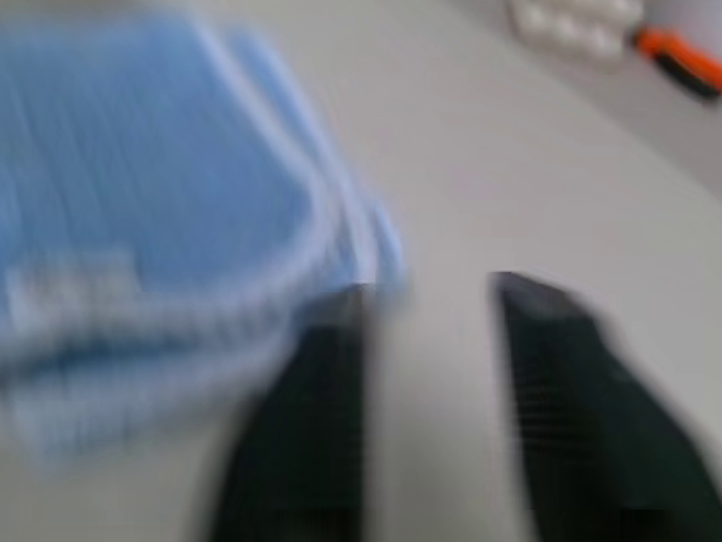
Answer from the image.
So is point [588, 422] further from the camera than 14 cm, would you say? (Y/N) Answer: N
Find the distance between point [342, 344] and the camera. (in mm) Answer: 77 mm or so.
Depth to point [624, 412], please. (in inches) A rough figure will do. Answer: Looks like 3 in.
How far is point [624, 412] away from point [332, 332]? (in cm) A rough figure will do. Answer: I'd say 3 cm.
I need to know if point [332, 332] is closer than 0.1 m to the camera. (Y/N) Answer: Y
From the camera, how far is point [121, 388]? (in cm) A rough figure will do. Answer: Roughly 16 cm.
